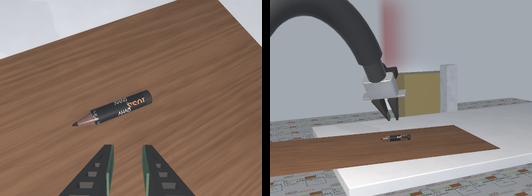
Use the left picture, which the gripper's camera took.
Question: I need to line up with the marker. How far sideways? Report lengths in mm.
Answer: left by 13 mm

Question: Quick one: depth of the marker? Report lengths in mm.
Answer: ~182 mm

Question: In the gripper's frame of reference, is the marker up or down from the jaws' axis, and how much? Report lengths in mm.
Answer: up by 4 mm

